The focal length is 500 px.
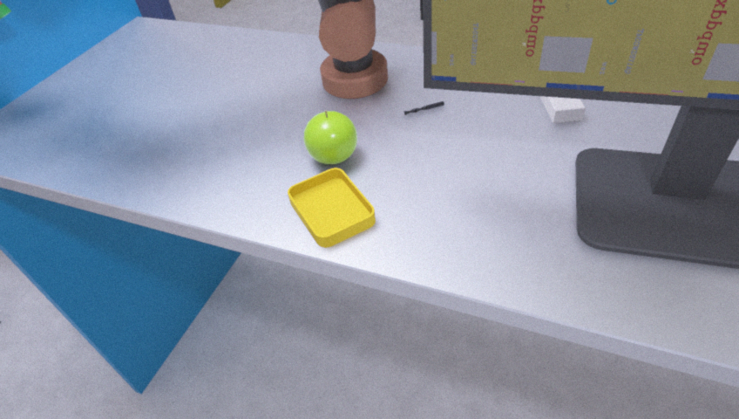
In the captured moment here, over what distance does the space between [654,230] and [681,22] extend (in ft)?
0.719

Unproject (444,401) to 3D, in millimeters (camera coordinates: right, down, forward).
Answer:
(193, 490, 1282)

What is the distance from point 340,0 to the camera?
0.705 meters

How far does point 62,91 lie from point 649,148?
0.958 metres

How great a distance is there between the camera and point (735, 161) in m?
0.609

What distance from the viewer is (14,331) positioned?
1.551m

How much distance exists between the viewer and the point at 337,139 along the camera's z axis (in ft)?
2.106

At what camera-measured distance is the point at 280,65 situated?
0.892 metres

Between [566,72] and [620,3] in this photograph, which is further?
[566,72]

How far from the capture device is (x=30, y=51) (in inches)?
35.34

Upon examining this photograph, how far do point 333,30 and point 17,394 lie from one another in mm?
1390

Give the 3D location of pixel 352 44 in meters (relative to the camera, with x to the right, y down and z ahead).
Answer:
(-0.025, -0.242, 0.737)

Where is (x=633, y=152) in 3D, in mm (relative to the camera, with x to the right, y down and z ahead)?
(336, -73, 637)

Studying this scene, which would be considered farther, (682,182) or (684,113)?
(682,182)

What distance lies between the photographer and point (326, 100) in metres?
0.800

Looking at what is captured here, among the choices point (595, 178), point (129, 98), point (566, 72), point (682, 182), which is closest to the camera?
point (566, 72)

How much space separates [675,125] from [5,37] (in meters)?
1.022

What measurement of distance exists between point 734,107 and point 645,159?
0.152m

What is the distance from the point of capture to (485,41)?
1.623 ft

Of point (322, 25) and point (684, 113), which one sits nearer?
point (684, 113)

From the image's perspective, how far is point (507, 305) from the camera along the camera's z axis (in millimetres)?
508

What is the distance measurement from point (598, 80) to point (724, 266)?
0.233 metres

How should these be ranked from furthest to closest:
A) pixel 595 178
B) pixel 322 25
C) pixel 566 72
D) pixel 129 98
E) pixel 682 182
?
pixel 129 98, pixel 322 25, pixel 595 178, pixel 682 182, pixel 566 72
